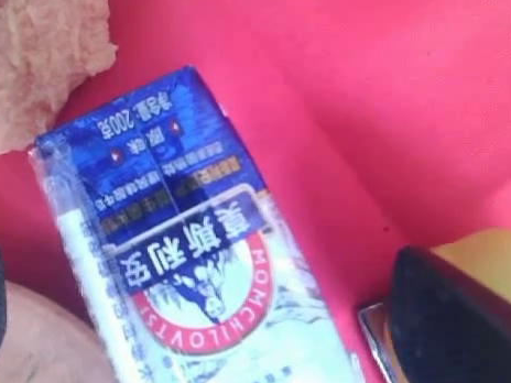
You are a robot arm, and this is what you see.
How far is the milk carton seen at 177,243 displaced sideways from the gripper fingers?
Left: 0.6 cm

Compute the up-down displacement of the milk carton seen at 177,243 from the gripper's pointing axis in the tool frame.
Up: 0.7 cm

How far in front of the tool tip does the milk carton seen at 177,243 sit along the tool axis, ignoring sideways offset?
0.7 cm

